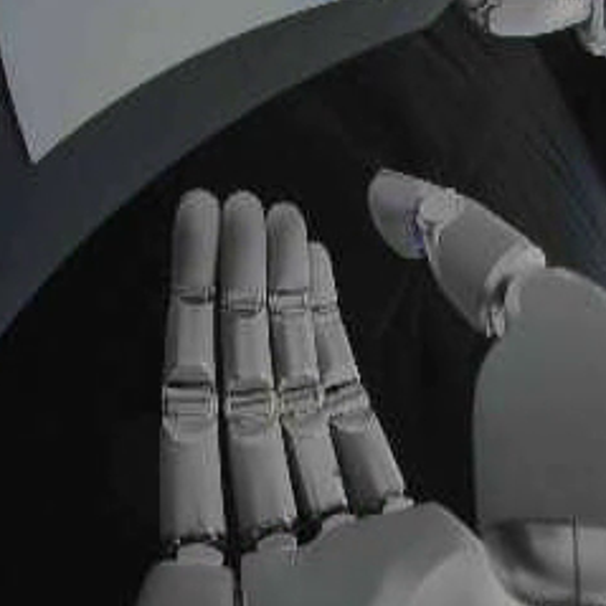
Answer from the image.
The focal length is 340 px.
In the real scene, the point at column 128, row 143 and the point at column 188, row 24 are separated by 104 millimeters, point to point.
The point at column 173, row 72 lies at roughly 253 millimeters from the camera.
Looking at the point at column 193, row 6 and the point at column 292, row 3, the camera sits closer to the point at column 193, row 6.
